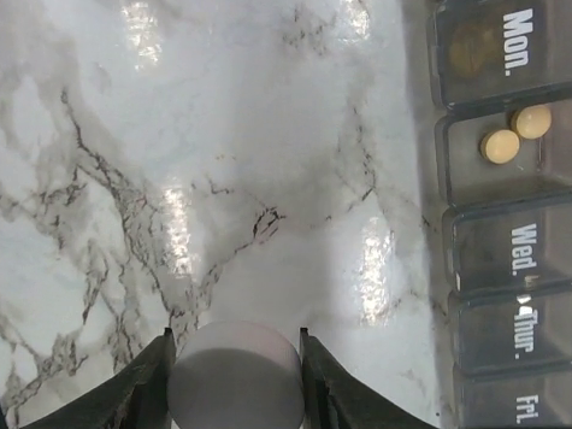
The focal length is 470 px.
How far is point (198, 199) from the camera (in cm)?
16.4
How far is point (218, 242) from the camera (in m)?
0.17
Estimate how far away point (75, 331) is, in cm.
18.7
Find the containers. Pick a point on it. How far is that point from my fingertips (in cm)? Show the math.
Where the fingertips would meet: at (237, 347), depth: about 14.9 cm
Containers: at (513, 223), depth: about 13.8 cm
Ahead = object depth - fingertip depth = 13.8 - 14.9 = -1.1 cm
Right of the fingertips: about 8.1 cm
Down from the fingertips: about -3.8 cm
Straight-line distance = sqrt(ahead^2 + right^2 + down^2) = sqrt((-1.1)^2 + 8.1^2 + (-3.8)^2) = 9.0 cm
